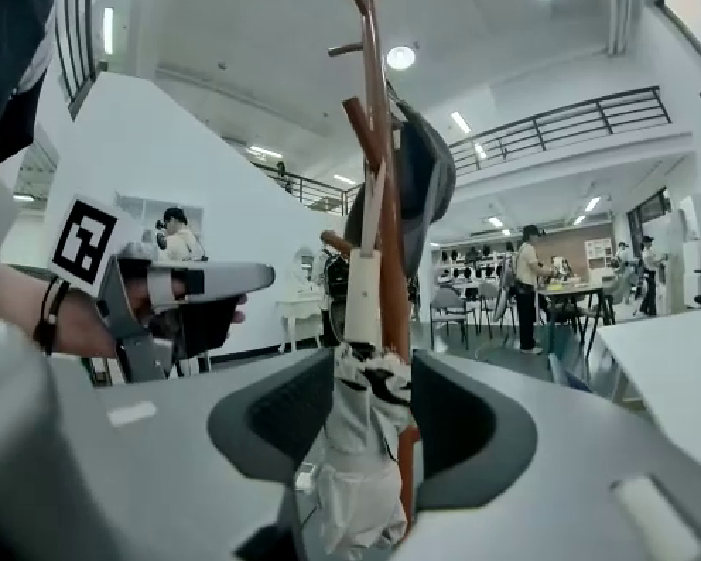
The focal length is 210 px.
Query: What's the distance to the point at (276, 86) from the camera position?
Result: 3.568m
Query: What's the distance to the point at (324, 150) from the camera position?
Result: 5.509m
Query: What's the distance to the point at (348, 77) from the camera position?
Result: 3.352m
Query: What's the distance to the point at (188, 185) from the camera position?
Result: 1.983m
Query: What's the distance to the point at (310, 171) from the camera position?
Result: 6.296m
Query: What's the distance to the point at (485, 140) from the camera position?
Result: 2.973m
